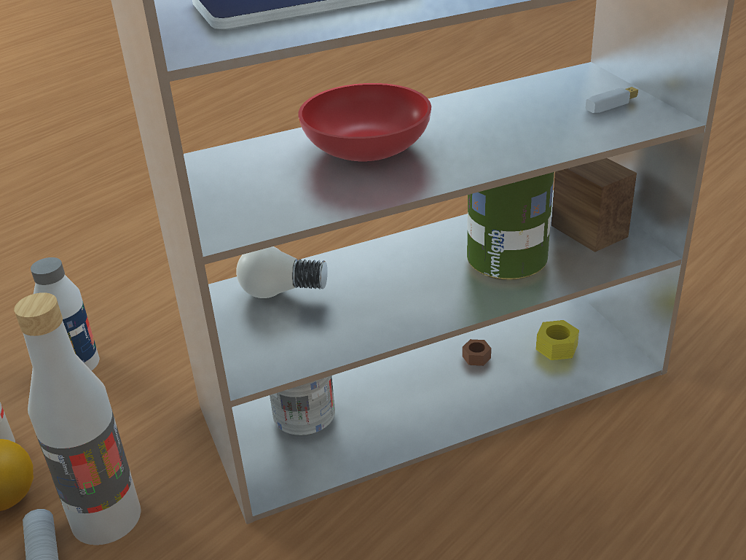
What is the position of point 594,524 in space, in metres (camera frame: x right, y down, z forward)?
(0.185, 0.205, 0.743)

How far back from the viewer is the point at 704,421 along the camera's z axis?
2.740 feet

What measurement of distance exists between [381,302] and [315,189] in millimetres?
144

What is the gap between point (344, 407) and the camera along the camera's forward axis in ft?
2.84

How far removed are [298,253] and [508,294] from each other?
395mm

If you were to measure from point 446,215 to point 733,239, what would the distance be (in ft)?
1.17

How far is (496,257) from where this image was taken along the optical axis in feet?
2.57

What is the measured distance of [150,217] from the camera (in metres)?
1.20

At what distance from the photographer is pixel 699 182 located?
0.77 meters

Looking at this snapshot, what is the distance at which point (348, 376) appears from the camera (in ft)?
2.96

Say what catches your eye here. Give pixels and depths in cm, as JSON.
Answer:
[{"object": "bulb", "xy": [278, 273], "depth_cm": 76.7}, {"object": "can", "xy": [511, 228], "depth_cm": 76.2}]

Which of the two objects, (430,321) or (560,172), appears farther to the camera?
(560,172)

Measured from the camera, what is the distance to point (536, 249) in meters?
0.78

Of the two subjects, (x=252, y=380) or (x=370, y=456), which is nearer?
(x=252, y=380)

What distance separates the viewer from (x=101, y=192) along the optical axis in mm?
1269

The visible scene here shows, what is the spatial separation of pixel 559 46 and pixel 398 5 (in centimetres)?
111.2

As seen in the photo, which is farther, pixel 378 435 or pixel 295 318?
pixel 378 435

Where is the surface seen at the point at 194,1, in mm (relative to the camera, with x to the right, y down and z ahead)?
(-126, -196, 626)
